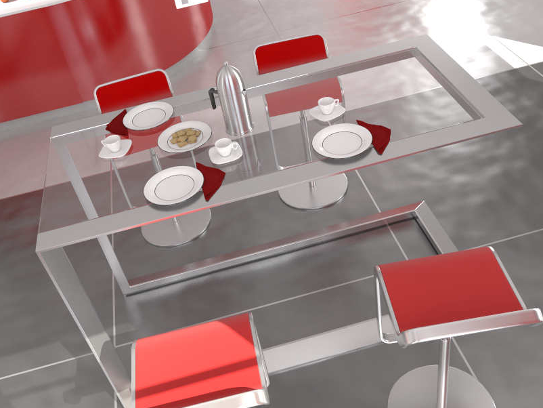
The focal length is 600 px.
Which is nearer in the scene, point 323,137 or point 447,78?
point 323,137

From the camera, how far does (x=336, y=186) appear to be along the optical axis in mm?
3533

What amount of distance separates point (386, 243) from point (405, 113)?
106 centimetres

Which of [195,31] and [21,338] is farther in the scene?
[195,31]

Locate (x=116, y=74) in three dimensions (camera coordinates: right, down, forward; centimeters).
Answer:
(-119, -100, 460)

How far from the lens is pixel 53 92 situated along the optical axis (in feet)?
14.9

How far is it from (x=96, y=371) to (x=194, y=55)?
123 inches

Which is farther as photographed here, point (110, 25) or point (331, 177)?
point (110, 25)

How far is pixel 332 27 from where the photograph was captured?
5.18 meters

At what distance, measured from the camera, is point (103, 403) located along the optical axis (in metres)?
2.66

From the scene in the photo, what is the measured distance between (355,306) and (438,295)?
98 centimetres

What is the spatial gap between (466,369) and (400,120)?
1.10 metres

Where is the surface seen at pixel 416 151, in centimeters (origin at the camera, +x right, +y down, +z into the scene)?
(49, -18, 205)

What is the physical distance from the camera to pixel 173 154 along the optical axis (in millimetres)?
2262

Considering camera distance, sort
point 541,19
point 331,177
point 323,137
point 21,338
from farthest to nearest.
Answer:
point 541,19, point 331,177, point 21,338, point 323,137

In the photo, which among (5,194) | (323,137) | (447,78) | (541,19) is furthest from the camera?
(541,19)

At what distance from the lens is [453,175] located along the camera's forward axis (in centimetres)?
346

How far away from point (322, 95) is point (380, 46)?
17.9 inches

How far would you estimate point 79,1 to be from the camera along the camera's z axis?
4193 millimetres

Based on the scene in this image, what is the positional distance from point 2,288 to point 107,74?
1.93 metres

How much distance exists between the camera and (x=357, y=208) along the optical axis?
337cm

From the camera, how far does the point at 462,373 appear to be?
2.49 metres

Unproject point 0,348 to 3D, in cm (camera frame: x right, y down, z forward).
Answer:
(-135, 72, 299)
